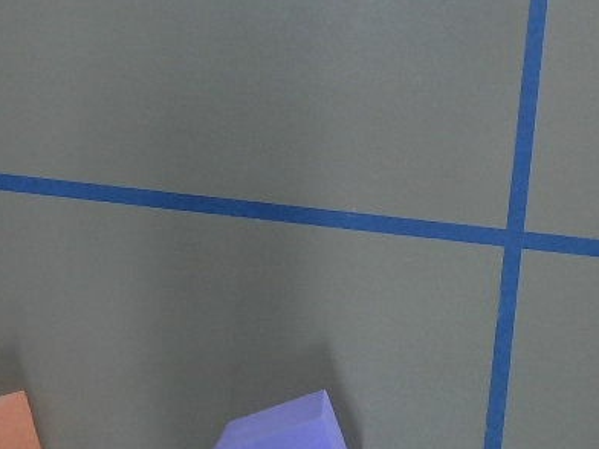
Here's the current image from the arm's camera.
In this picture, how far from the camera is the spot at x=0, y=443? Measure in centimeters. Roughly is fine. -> 38 cm
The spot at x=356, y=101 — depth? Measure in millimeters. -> 414 mm
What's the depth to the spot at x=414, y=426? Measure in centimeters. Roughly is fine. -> 42 cm
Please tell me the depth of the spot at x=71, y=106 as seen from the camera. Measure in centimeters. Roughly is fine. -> 42 cm
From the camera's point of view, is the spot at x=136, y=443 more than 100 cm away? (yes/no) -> no
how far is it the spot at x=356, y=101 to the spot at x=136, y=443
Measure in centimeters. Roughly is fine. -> 24 cm
